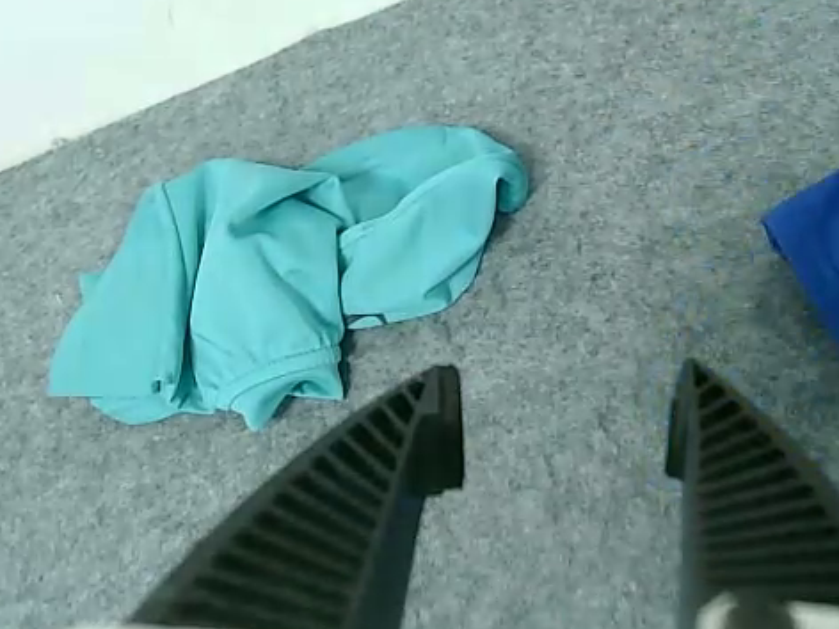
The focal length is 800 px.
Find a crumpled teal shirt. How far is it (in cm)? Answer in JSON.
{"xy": [283, 272], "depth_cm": 36.5}
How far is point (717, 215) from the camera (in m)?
0.371
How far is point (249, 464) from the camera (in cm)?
37.9
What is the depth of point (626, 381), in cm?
34.8
